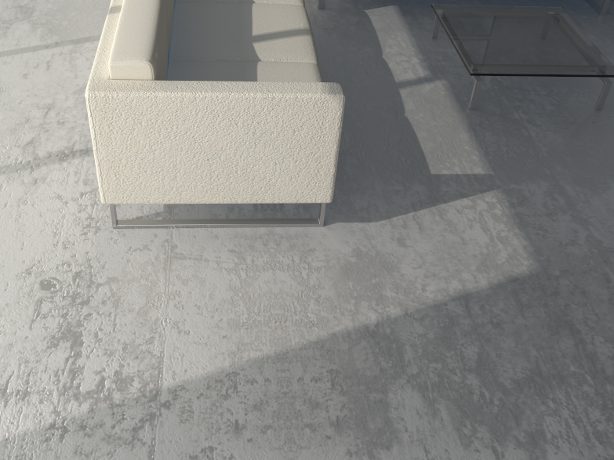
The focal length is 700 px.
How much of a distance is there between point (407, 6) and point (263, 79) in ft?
6.26

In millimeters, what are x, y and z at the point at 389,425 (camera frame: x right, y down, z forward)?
(231, 549, 1971)

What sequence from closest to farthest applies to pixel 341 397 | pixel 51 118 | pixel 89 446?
pixel 89 446, pixel 341 397, pixel 51 118

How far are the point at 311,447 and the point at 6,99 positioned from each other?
85.8 inches

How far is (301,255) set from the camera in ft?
8.10

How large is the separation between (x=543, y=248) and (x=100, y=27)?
255 cm

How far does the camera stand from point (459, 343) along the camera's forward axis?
2.22 metres

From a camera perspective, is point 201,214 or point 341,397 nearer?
point 341,397

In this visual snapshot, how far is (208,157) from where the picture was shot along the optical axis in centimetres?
228

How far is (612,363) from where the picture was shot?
86.8 inches

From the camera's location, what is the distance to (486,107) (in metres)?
3.35

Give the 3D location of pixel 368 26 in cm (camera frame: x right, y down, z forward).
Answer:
(35, -116, 395)

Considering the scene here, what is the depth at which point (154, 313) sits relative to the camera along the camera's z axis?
7.27 feet

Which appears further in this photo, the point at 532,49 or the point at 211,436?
the point at 532,49

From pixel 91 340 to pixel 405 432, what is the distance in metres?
0.97

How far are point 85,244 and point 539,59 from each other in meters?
2.27

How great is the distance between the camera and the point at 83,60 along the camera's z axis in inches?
135

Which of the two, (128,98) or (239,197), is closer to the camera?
(128,98)

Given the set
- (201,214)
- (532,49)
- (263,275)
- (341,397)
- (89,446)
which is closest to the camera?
(89,446)

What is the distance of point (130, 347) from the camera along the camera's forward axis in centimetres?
210

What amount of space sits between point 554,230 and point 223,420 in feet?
4.88

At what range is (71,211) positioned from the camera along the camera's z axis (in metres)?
2.56

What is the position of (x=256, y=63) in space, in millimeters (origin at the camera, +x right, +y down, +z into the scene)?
(-202, -662, 2742)
